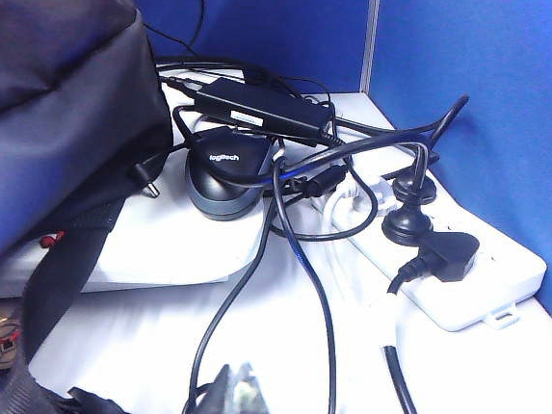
Between the white power strip near [461, 303] and the black power adapter near [266, 106], which is at greater depth? Between the white power strip near [461, 303] and the black power adapter near [266, 106], the more distant from the lens is the black power adapter.
distance camera the point at [396, 95] Looking through the camera, the point at [396, 95] is about 58.9 cm away.
Checking: how far is the Logitech mouse near [215, 193] from my camera right now? The distance between the lens and the Logitech mouse near [215, 193] is 29.1 cm.
distance from camera to the point at [19, 137]? The point at [19, 137] sits 23.1 cm from the camera.
